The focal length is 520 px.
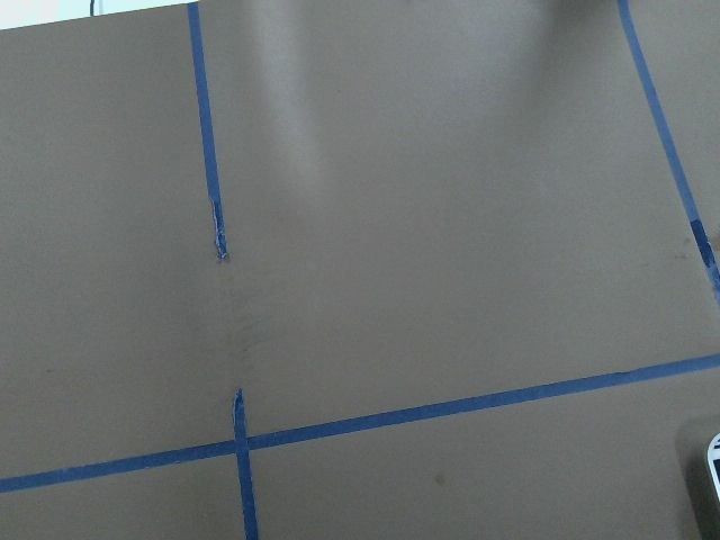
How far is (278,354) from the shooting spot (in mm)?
417

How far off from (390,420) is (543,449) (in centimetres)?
11.9

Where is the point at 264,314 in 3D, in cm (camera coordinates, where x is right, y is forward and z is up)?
(-7.7, 42.4, -3.4)

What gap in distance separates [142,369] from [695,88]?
0.539 m

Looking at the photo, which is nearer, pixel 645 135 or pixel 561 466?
pixel 561 466

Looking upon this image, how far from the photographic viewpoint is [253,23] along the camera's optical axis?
0.488m

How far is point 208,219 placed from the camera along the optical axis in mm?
443

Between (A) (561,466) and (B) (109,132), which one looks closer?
(A) (561,466)

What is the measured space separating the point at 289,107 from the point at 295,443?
287 millimetres

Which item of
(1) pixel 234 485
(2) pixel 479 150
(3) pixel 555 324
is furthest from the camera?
(2) pixel 479 150

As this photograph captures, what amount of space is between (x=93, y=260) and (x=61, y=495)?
7.20 inches

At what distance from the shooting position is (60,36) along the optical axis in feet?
1.589

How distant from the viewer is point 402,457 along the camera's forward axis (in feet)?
1.308

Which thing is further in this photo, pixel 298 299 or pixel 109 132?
pixel 109 132

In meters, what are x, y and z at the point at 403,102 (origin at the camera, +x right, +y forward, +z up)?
(0.038, 0.469, 0.152)

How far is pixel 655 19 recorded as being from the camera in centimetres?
48.9

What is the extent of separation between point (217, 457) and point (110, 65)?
1.180 feet

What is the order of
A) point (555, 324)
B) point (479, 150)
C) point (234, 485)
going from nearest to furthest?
1. point (234, 485)
2. point (555, 324)
3. point (479, 150)

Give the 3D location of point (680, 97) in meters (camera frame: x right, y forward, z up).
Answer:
(0.288, 0.470, 0.159)

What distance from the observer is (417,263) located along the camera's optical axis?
434 mm

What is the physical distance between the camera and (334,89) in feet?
1.549

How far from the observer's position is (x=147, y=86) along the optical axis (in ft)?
1.550

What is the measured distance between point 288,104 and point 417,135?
11.9 cm
